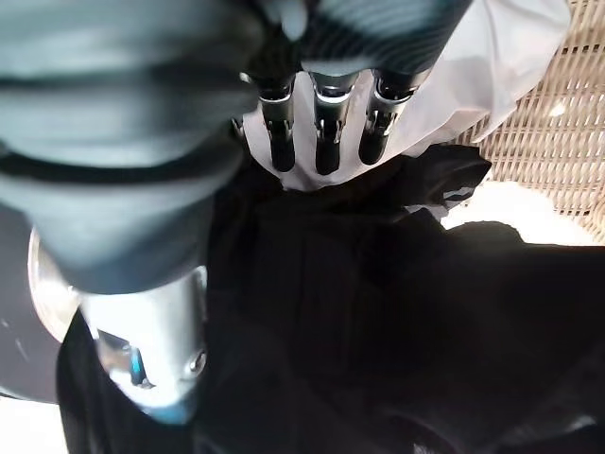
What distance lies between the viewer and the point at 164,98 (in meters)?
0.046

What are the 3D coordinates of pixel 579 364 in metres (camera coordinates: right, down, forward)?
(0.092, 0.039, 0.093)

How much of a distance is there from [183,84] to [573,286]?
5.49 inches

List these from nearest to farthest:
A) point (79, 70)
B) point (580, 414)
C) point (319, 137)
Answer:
point (79, 70)
point (580, 414)
point (319, 137)

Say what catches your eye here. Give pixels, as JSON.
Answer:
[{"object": "black cloth", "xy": [378, 313]}, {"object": "white cloth", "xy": [510, 57]}]

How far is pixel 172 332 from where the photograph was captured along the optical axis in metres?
0.073

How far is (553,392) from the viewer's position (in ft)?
0.303

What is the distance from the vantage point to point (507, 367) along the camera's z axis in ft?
0.327

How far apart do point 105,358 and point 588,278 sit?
15.7cm

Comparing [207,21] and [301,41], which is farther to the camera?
[301,41]

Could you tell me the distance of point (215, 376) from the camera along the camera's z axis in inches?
3.95

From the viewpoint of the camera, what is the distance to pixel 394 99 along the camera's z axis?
112mm

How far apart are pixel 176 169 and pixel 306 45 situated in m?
0.041

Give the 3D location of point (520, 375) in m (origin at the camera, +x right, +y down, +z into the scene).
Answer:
(0.076, 0.044, 0.097)

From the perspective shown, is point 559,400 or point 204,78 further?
point 559,400

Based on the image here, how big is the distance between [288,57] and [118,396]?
111 millimetres

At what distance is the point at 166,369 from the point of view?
0.254 feet

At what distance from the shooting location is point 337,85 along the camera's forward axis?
0.108m
